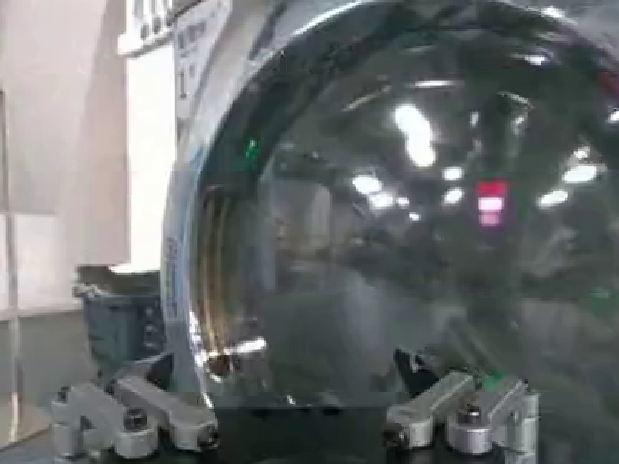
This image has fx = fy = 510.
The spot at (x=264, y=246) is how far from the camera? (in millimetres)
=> approximately 526 mm
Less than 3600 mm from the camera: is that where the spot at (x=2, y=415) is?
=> yes
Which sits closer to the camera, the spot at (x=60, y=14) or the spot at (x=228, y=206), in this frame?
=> the spot at (x=228, y=206)
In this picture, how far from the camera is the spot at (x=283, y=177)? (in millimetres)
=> approximately 497 mm
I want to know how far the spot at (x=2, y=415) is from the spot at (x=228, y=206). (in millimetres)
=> approximately 1503 mm
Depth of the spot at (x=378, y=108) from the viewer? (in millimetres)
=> approximately 419 mm
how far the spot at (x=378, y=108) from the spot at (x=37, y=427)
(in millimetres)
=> approximately 1524 mm
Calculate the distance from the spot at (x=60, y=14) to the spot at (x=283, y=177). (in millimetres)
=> approximately 1309 mm
